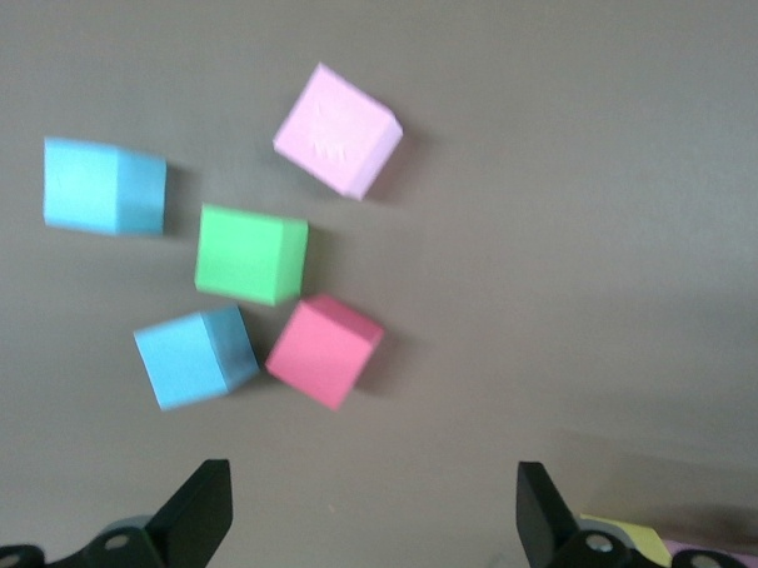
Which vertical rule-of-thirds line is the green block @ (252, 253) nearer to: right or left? left
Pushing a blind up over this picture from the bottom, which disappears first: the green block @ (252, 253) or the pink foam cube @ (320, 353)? the pink foam cube
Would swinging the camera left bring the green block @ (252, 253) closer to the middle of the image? yes
